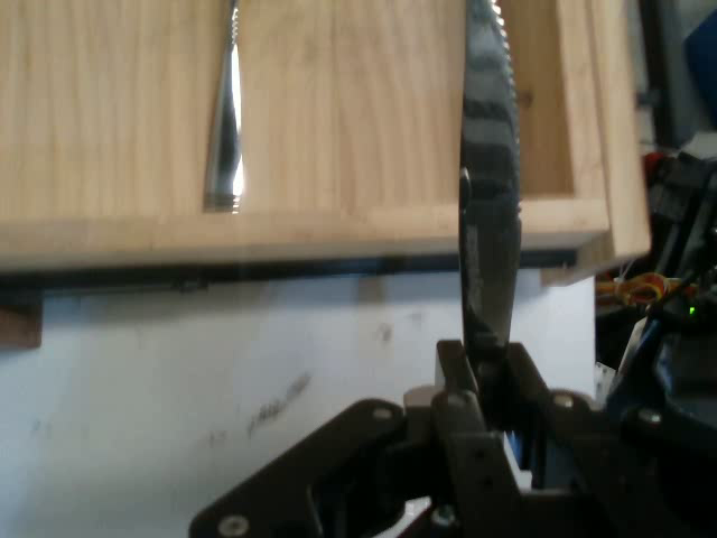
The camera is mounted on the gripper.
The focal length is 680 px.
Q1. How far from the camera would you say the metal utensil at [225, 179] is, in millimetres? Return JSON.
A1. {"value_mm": 384}

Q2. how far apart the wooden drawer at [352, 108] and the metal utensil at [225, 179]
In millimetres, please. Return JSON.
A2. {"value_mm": 86}

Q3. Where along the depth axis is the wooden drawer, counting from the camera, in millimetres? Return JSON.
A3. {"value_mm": 400}

